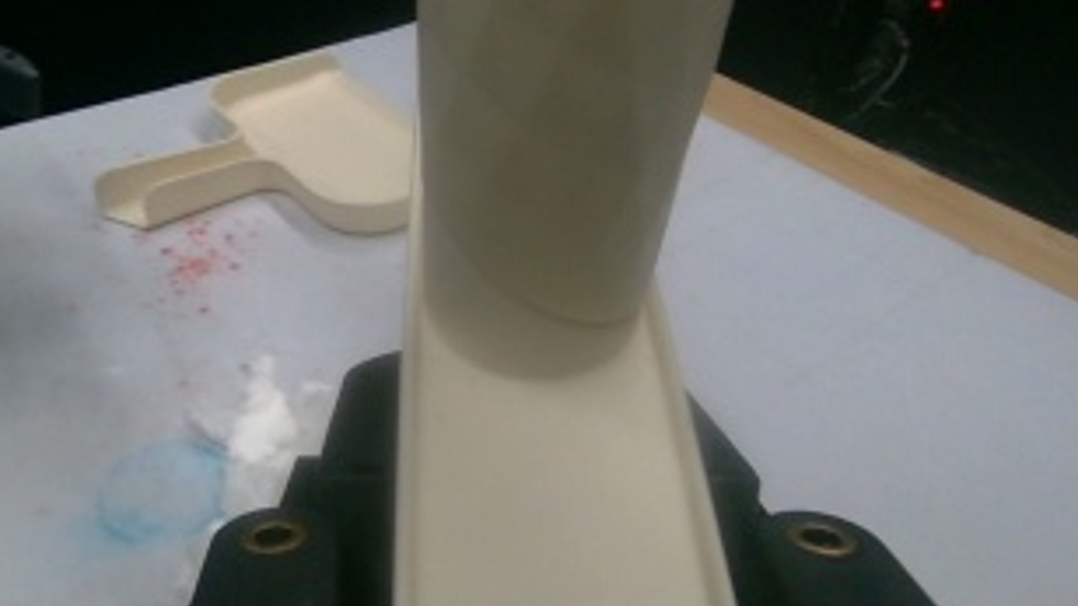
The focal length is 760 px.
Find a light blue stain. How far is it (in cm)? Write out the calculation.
Location: (162, 485)
Edges: (99, 492), (218, 492)
Apparent span = 218 - 99 = 119 px
True span ≈ 4.2 cm
Depth = focal length * true span / apparent span = 760 * 4.2 / 119 = 26.8 cm
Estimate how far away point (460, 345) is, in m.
0.087
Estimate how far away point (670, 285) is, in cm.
35.8
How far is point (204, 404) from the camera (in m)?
0.296
